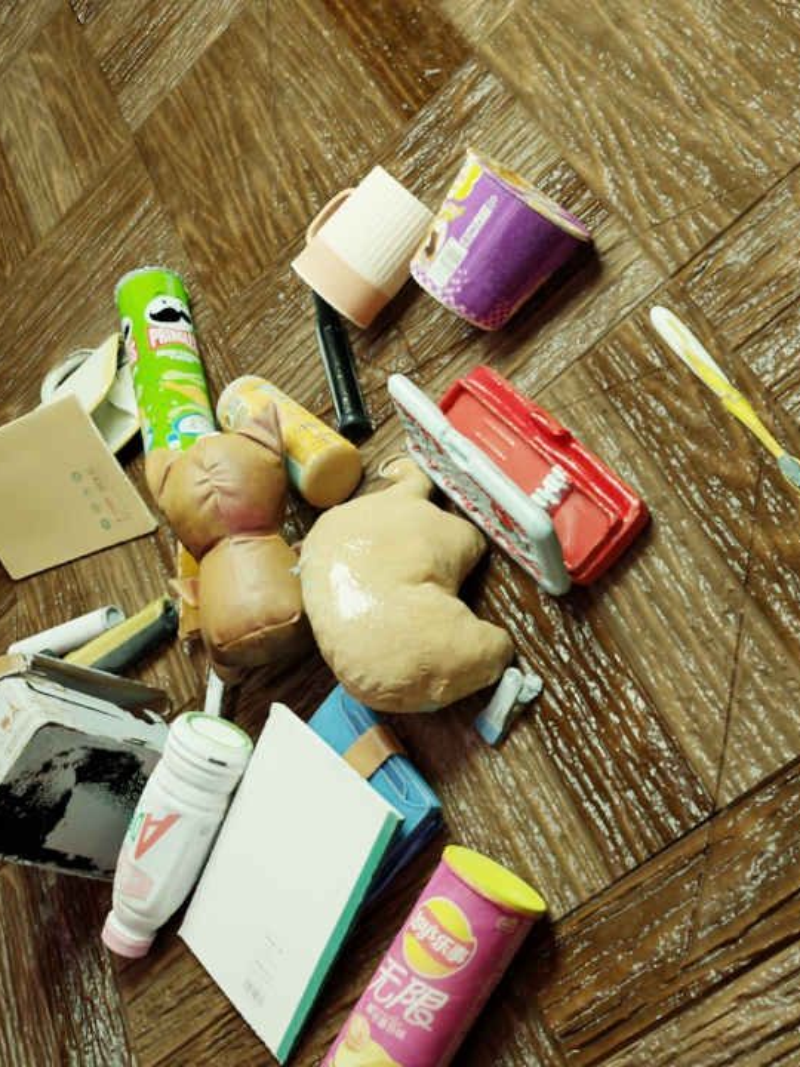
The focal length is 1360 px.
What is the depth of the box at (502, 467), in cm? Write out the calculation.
Edges: (397, 374), (605, 572)
Physical span across the view ≈ 19.9 cm
Apparent span = √((605 − 397)² + (572 − 374)²) = 287 px
Distance = focal length × physical span / apparent span = 1360 × 19.9 / 287 = 94.3 cm
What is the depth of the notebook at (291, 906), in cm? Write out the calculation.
Edges: (273, 705), (280, 1062)
Physical span across the view ≈ 25.8 cm
Apparent span = √((280 − 273)² + (1062 − 705)²) = 357 px
Distance = focal length × physical span / apparent span = 1360 × 25.8 / 357 = 98.3 cm
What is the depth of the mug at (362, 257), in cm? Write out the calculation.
Edges: (412, 193), (321, 297)
Physical span across the view ≈ 11.5 cm
Apparent span = √((412 − 321)² + (297 − 193)²) = 138 px
Distance = focal length × physical span / apparent span = 1360 × 11.5 / 138 = 113.3 cm
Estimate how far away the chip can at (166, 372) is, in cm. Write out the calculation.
Edges: (145, 267), (183, 450)
Physical span across the view ≈ 17.2 cm
Apparent span = √((183 − 145)² + (450 − 267)²) = 187 px
Distance = focal length × physical span / apparent span = 1360 × 17.2 / 187 = 125.1 cm
